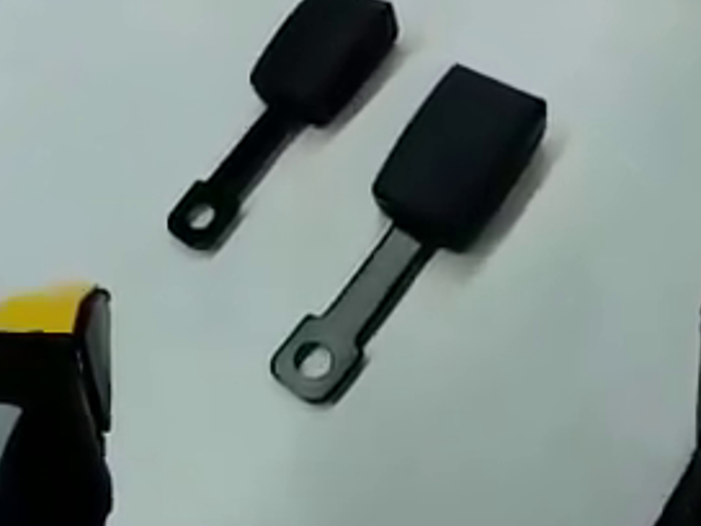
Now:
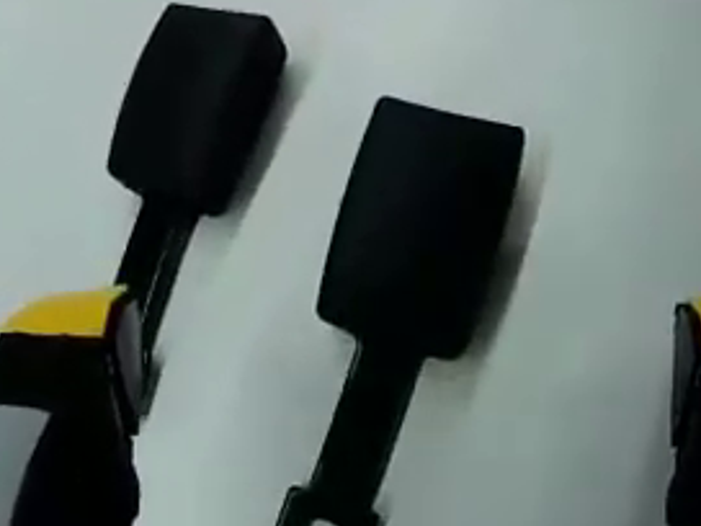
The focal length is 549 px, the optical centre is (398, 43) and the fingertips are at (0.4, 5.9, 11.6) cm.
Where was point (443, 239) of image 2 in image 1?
[472, 156]
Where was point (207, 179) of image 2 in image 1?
[321, 96]
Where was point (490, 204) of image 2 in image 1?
[512, 143]
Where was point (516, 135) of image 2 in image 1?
[541, 105]
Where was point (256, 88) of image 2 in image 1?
[372, 49]
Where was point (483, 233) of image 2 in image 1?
[502, 159]
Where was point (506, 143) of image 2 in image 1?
[533, 109]
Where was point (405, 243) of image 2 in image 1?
[445, 152]
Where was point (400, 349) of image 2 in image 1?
[422, 233]
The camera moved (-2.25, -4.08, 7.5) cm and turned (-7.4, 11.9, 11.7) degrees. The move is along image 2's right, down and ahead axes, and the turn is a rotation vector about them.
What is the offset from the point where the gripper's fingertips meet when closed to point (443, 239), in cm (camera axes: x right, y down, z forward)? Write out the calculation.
Match in image 1: (472, 156)
Lens distortion: small
Corrected for the turn = (472, 156) rotated by (7.4, -11.9, -11.7) degrees = (371, 78)
Shift in y = 78 - 239 = -161 px
Pixels from centre = 78 - 43 = 35 px
Depth = (focal length × move down - pixels from centre × move ahead) / shift = (549 × (-4.08) - 35 × 7.5) / (-161) = (-2239.92 - 262.5) / (-161) = -2502.42 / (-161) = 15.5 cm
Right of the camera ≈ 1.3 cm
Down from the camera ≈ 5.8 cm
Offset = (right, down, depth) - fingertips = (1.3, 5.8, 15.5) - (0.4, 5.9, 11.6) = (0.9, -0.1, 3.9) cm
Between the fingers? no
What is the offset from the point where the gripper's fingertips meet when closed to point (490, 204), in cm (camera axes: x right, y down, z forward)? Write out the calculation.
Match in image 1: (512, 143)
Lens distortion: small
Corrected for the turn = (512, 143) rotated by (7.4, -11.9, -11.7) degrees = (406, 57)
Shift in y = 57 - 204 = -147 px
Pixels from centre = 57 - 43 = 14 px
Depth = (focal length × move down - pixels from centre × move ahead) / shift = (549 × (-4.08) - 14 × 7.5) / (-147) = (-2239.92 - 105) / (-147) = -2344.92 / (-147) = 16.0 cm
Right of the camera ≈ 2.8 cm
Down from the camera ≈ 4.9 cm
Offset = (right, down, depth) - fingertips = (2.8, 4.9, 16.0) - (0.4, 5.9, 11.6) = (2.4, -1.0, 4.4) cm
Between the fingers? no
